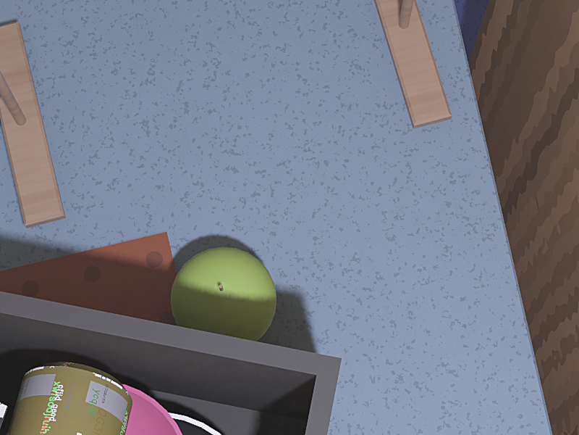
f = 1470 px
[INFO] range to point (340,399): 107 cm.
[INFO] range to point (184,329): 85 cm.
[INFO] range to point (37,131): 111 cm.
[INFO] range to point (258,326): 102 cm.
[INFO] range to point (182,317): 102 cm.
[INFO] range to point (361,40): 114 cm.
